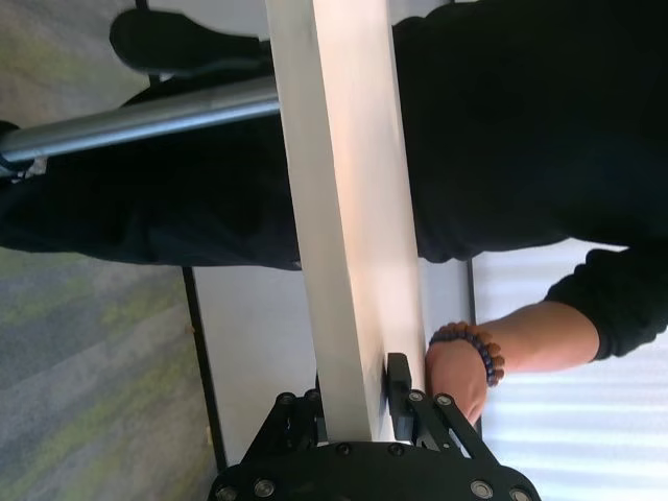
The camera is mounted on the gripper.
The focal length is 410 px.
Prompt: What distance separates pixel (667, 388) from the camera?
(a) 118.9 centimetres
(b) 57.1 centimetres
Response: (a)

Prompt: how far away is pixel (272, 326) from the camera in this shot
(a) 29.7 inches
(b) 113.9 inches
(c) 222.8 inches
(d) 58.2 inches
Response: (d)

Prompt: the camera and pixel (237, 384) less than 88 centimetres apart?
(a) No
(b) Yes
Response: (a)

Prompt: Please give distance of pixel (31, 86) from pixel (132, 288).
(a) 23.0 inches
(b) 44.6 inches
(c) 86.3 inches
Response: (a)

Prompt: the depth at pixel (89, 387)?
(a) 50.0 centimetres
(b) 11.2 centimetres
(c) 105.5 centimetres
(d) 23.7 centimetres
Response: (c)

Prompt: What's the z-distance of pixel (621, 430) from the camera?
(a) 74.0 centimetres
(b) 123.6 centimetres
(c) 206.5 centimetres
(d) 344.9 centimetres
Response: (b)

